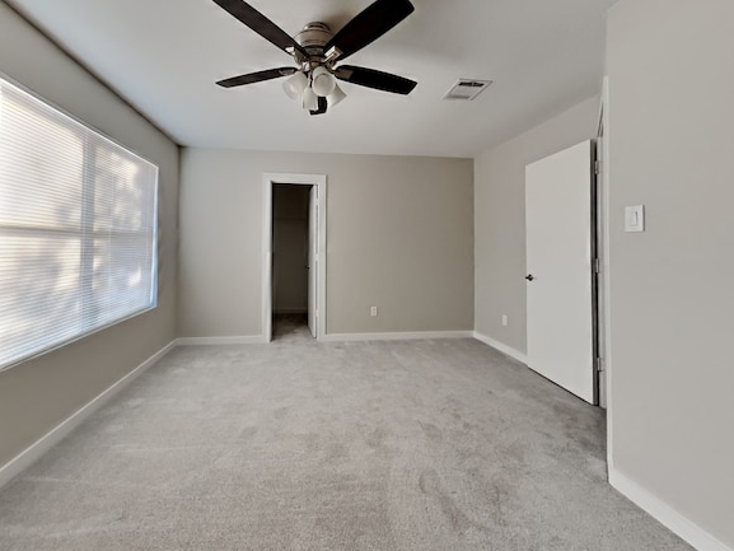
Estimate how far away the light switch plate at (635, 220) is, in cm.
149.7
